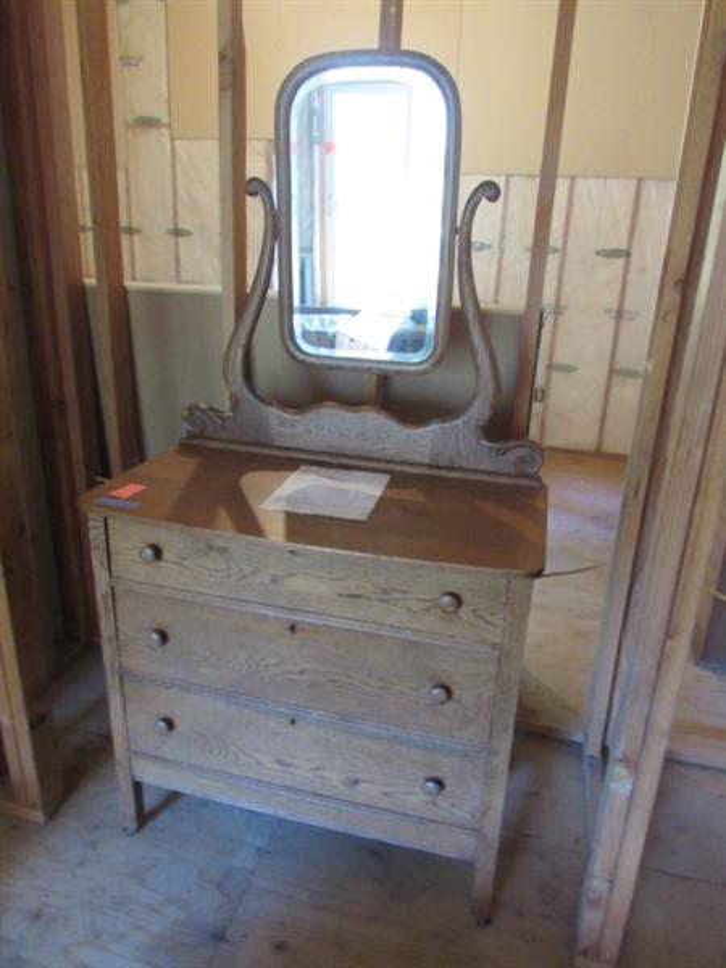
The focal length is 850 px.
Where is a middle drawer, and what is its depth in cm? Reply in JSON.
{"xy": [308, 662], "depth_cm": 176.4}
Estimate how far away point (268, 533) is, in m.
1.663
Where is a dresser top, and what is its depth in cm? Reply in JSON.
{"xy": [384, 531], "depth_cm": 168.4}
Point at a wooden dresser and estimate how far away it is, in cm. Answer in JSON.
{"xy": [318, 647], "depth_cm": 174.8}
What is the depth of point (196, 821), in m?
2.124
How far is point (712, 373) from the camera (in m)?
1.436
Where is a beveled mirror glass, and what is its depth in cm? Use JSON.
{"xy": [367, 208], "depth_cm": 199.5}
